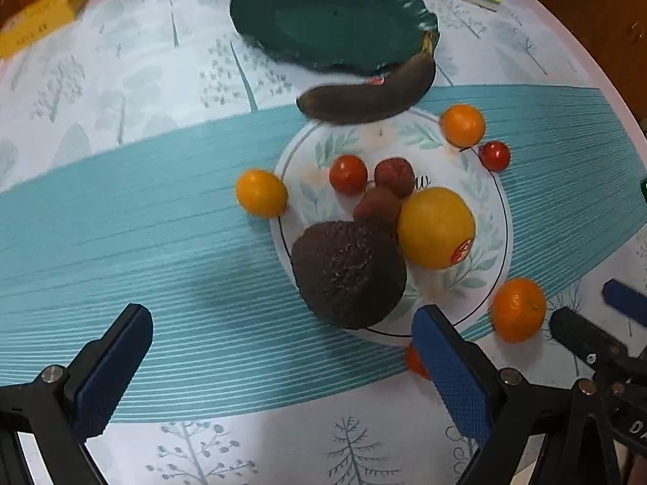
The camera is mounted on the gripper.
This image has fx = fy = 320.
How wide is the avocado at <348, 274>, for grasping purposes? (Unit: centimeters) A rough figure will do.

Roughly 6 cm.

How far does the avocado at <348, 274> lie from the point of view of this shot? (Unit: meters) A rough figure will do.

Roughly 0.15 m.

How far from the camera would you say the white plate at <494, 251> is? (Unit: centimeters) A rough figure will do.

Roughly 21 cm.

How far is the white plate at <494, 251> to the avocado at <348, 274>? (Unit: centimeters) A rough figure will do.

Roughly 15 cm.

